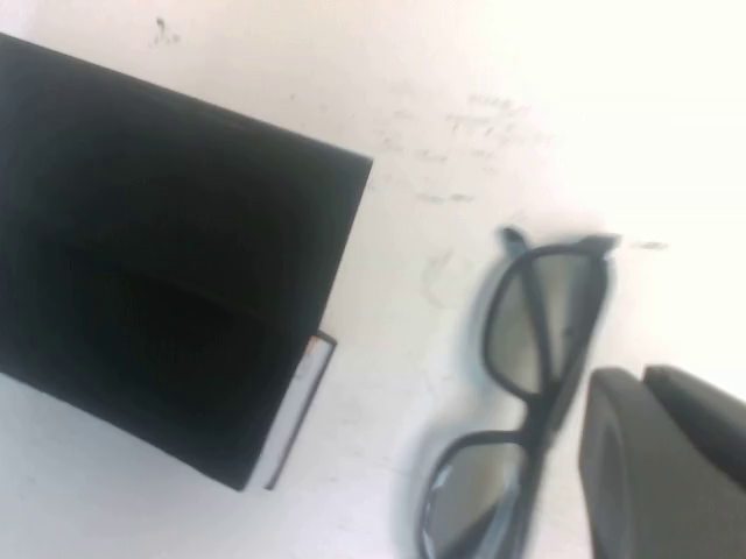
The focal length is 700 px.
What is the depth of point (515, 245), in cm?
29.8
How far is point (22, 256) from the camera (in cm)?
29.6
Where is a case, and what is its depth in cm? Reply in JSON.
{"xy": [164, 268], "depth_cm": 27.8}
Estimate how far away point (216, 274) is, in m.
0.272
